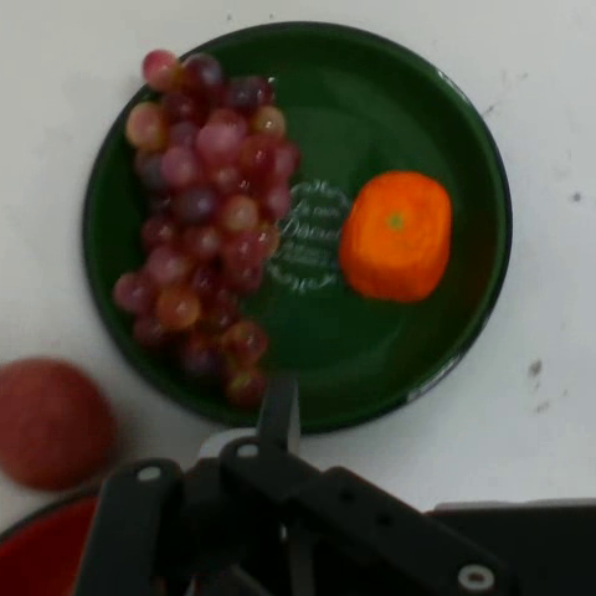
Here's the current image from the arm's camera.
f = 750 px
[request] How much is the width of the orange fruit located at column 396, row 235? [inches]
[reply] 2.1in
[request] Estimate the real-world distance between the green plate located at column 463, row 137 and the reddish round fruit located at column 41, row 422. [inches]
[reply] 10.0in
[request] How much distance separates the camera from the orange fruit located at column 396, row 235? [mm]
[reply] 357mm
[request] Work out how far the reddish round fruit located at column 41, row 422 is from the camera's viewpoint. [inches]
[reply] 13.2in
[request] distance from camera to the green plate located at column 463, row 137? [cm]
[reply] 40.4cm
